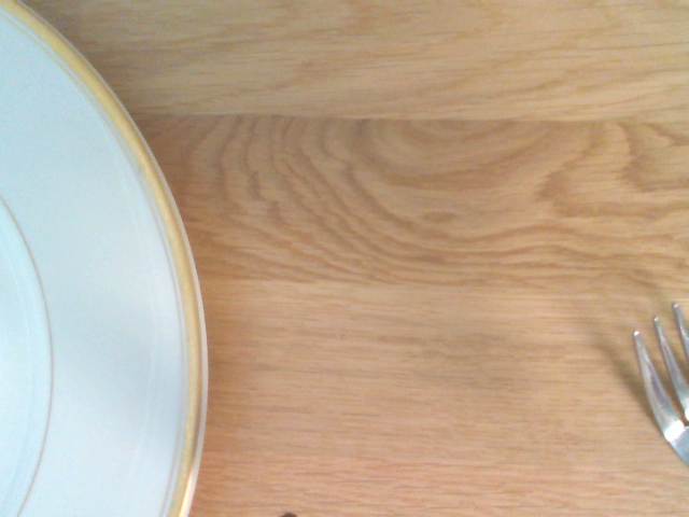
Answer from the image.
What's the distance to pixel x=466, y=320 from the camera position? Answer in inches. 7.7 in
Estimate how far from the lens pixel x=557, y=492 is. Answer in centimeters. 19.0 cm
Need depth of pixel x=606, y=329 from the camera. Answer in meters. 0.194 m
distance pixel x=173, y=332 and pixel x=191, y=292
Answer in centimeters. 1.2 cm
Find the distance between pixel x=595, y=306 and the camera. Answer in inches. 7.6 in
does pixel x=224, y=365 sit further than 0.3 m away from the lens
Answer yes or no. no
